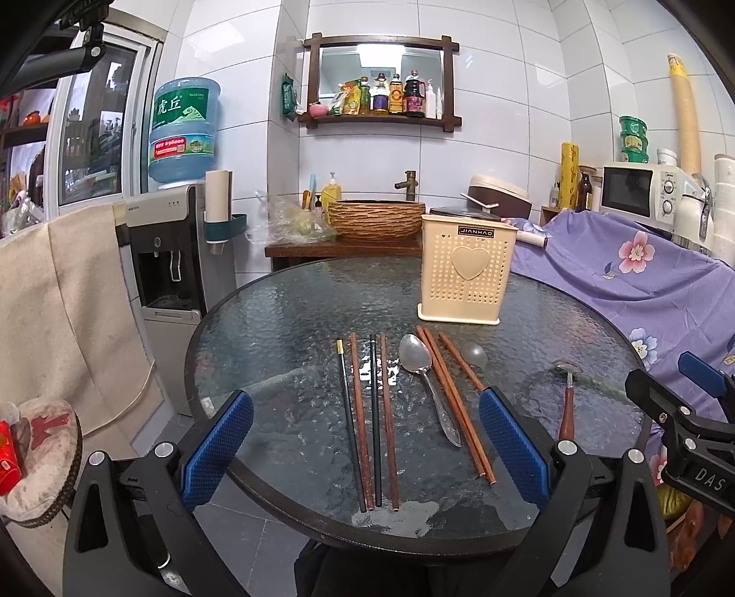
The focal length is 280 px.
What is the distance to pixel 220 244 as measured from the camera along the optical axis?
81.1cm

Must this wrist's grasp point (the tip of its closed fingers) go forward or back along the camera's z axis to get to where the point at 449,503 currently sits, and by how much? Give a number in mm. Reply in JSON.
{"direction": "forward", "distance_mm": 30}

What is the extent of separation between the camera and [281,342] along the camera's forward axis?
1.202 ft

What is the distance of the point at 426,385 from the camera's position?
289mm

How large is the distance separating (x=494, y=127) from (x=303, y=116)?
0.948 metres

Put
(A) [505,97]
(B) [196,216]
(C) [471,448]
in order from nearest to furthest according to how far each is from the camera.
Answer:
1. (C) [471,448]
2. (B) [196,216]
3. (A) [505,97]

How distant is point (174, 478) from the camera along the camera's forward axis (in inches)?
2.17

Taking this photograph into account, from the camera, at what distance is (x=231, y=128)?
0.822 meters

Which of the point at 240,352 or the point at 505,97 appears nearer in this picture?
the point at 240,352

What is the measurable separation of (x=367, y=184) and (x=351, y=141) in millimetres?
238

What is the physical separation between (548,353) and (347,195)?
3.933 ft

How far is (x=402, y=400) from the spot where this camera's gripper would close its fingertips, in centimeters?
15.2

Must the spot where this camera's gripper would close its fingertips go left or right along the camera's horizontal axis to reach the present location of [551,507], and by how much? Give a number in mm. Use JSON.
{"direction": "right", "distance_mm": 43}

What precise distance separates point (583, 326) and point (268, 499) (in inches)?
21.54

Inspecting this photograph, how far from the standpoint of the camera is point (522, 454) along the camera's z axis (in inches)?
2.76

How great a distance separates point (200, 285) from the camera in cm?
81.4

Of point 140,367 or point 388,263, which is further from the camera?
point 140,367

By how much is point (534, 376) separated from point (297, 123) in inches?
54.60

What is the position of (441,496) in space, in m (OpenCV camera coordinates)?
(0.054, 0.136, 0.167)

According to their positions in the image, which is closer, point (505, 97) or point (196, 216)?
point (196, 216)

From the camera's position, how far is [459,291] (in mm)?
405

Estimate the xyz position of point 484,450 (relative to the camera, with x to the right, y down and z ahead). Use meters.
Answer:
(0.099, 0.120, 0.202)

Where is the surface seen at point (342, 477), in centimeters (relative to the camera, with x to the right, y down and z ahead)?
(-1.9, 12.7, 18.4)

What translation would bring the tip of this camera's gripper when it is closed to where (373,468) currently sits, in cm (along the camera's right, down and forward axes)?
(0.5, 8.8, 6.3)

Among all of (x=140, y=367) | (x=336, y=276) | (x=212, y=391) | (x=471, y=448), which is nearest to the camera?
(x=471, y=448)

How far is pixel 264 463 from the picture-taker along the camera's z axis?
0.190 m

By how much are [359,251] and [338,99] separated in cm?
78.2
